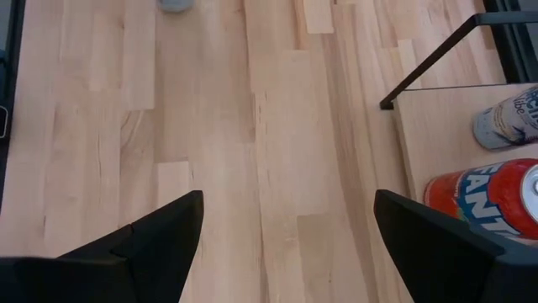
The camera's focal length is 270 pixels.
**Question:** If you crop this photo a little at a time from the bottom edge, which of the red can at pixel 486,194 or the white can at pixel 505,127 gets cut off first?
**Answer:** the red can

**Question:** If y coordinates were measured upward from the bottom edge of the photo, which of the white can at pixel 505,127 or the red can at pixel 486,194 would have the larger y?
**Answer:** the white can

**Question:** Which side edge of the image is the white can at pixel 505,127 close to, right or left?
**Answer:** right

